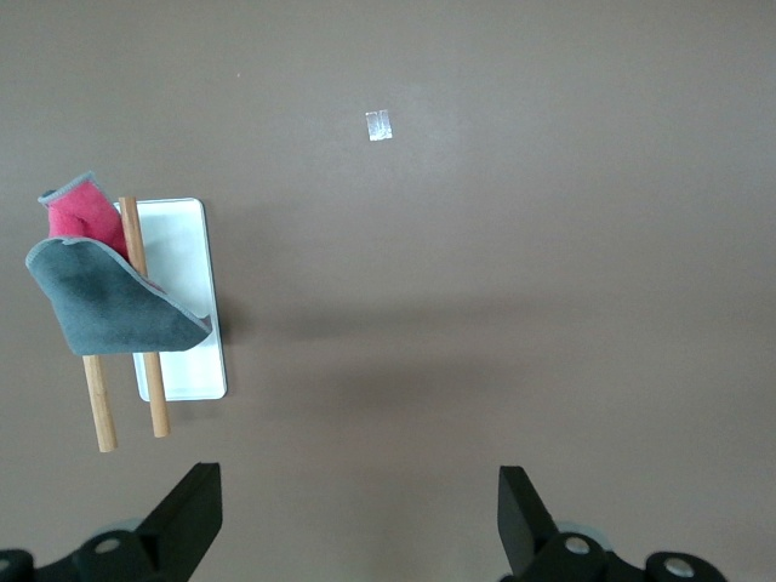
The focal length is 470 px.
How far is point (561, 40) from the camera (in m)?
0.500
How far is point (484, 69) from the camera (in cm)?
50.7
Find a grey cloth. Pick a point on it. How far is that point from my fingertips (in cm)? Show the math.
Where the fingertips would meet: pixel (362, 473), depth ~ 16.4 cm
Grey cloth: pixel (112, 312), depth ~ 41.8 cm
Forward = object depth - fingertip depth = 41.8 - 16.4 = 25.4 cm
Right of the fingertips ~ -24.0 cm
Down from the fingertips ~ -4.8 cm
Distance = sqrt(forward**2 + right**2 + down**2) = sqrt(25.4**2 + (-24.0)**2 + (-4.8)**2) = 35.3 cm
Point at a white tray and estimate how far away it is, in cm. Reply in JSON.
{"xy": [173, 224], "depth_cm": 53.9}
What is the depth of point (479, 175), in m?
0.527
